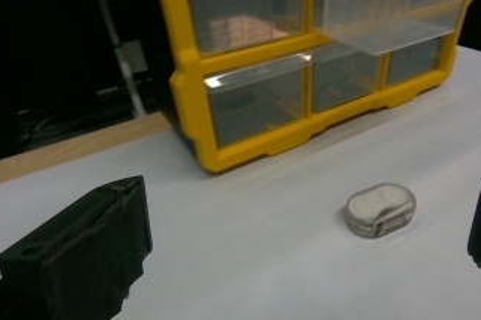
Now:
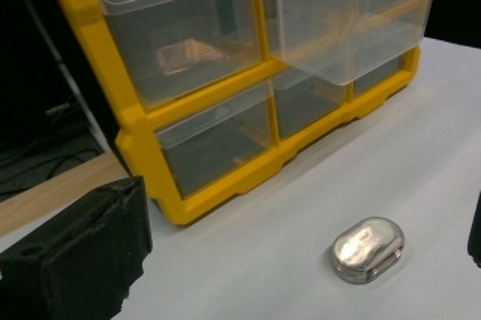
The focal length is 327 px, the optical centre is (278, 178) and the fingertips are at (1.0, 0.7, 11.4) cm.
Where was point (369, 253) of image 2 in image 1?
[381, 210]
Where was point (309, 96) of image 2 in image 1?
[343, 83]
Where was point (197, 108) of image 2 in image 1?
[243, 63]
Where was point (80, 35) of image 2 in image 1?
out of view
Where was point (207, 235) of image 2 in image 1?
[234, 184]
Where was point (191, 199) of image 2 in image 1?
[224, 150]
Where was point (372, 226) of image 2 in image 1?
[387, 190]
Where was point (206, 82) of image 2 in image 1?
[254, 43]
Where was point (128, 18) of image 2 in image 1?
out of view
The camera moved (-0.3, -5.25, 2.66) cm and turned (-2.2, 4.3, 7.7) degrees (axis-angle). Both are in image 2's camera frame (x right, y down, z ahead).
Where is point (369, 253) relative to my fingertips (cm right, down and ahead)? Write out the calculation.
In image 1: (381, 210)
Lens distortion: small
Without the rotation = (381, 210) rotated by (2.2, -4.3, -7.7) degrees = (357, 185)
Shift in y = 185 − 253 = -68 px
Pixels from centre = 185 − 178 = 7 px
Depth = (focal length × move down − pixels from centre × move ahead) / shift = (327 × (-5.25) − 7 × 2.66) / (-68) = (-1716.75 − 18.62) / (-68) = -1735.37 / (-68) = 25.5 cm
Right of the camera = (x − centre x) × depth / focal length = (369 − 278) × 25.5 / 327 = 7.1 cm
Down from the camera = (y − centre y) × depth / focal length = (253 − 178) × 25.5 / 327 = 5.8 cm
From the fingertips = (right, down, depth) − fingertips = (7.1, 5.8, 25.5) − (1.0, 0.7, 11.4) = (6.1, 5.1, 14.1) cm
Is that point where the fingertips would close? no
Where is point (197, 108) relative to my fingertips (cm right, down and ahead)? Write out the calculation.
In image 1: (243, 63)
Lens distortion: small
Without the rotation = (243, 63) rotated by (2.2, -4.3, -7.7) degrees = (201, 55)
Shift in y = 55 − 108 = -53 px
Pixels from centre = 55 − 178 = -123 px
Depth = (focal length × move down − pixels from centre × move ahead) / shift = (327 × (-5.25) − (-123) × 2.66) / (-53) = (-1716.75 − (-327.18)) / (-53) = -1389.57 / (-53) = 26.2 cm
Right of the camera = (x − centre x) × depth / focal length = (197 − 278) × 26.2 / 327 = -6.5 cm
Down from the camera = (y − centre y) × depth / focal length = (108 − 178) × 26.2 / 327 = -5.6 cm
From the fingertips = (right, down, depth) − fingertips = (-6.5, -5.6, 26.2) − (1.0, 0.7, 11.4) = (-7.5, -6.3, 14.8) cm
Is that point where the fingertips would close? no
